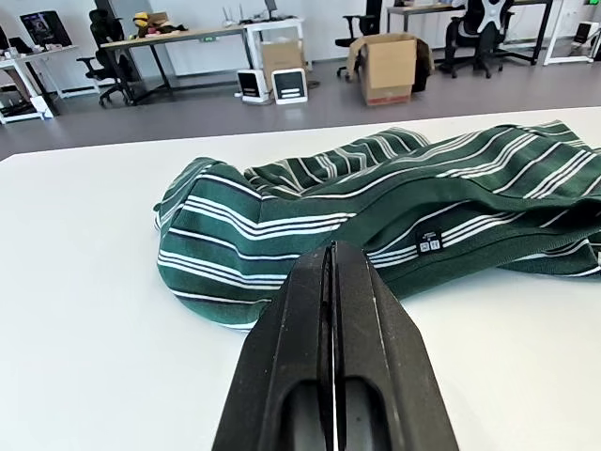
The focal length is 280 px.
What's the straight distance from the T-shirt at (394, 207) over to pixel (479, 322)? Measure in m.
Answer:
roughly 0.091m
Determine the distance from pixel (138, 413) to pixel (348, 296). Measure in m.
Answer:
roughly 0.161m
Could you check which is nearer to the camera, pixel (205, 264) or pixel (348, 296)?
Answer:
pixel (348, 296)
Quick one: depth of the T-shirt at (394, 207)? Measure in m.
Answer:
roughly 0.197m
Not the pixel distance, the real one: how far is pixel (553, 222) from pixel (205, 264)? Measure in m.
Answer:
roughly 0.247m
How far away does pixel (49, 412) sit from the point where this was shot? Measure in m.
Answer:
roughly 0.161m
